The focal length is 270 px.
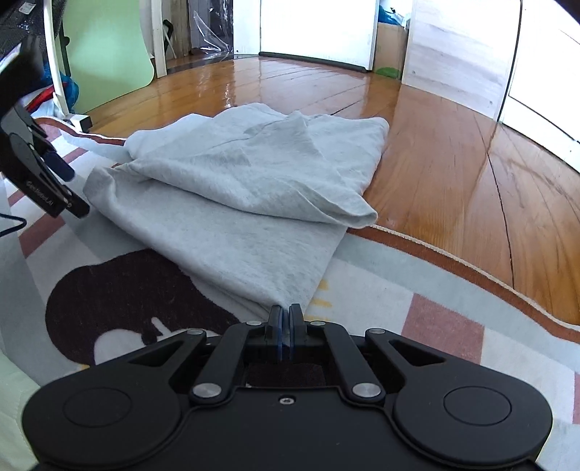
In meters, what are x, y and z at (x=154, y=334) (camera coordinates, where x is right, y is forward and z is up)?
(-0.088, 0.164, -0.054)

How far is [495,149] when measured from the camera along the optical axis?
0.468 metres

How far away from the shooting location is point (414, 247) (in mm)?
224

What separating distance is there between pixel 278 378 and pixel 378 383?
0.302ft

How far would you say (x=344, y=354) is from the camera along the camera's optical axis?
2.96 inches

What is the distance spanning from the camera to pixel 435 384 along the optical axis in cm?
5.5

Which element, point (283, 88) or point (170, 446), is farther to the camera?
point (283, 88)

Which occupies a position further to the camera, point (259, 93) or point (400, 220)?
point (259, 93)

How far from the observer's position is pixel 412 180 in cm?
30.5

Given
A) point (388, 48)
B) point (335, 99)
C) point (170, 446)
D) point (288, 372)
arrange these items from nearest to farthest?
point (170, 446) < point (288, 372) < point (335, 99) < point (388, 48)

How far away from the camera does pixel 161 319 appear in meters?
0.171

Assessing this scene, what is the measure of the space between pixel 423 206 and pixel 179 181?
0.252 m

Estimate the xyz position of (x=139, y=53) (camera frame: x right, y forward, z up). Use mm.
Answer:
(-508, 648, 705)

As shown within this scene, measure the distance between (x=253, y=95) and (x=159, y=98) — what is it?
26.1cm

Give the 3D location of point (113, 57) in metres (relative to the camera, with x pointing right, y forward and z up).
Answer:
(-0.567, 0.580, 0.655)

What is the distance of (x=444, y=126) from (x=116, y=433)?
2.303 feet

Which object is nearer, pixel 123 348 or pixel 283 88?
pixel 123 348

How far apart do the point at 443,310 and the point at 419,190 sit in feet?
0.551

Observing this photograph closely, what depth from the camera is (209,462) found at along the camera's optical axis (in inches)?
1.52

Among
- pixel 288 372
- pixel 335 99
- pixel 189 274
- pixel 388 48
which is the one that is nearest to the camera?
pixel 288 372

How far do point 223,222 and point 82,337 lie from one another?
14.4cm

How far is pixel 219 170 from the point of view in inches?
9.40

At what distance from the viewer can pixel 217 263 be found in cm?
17.8
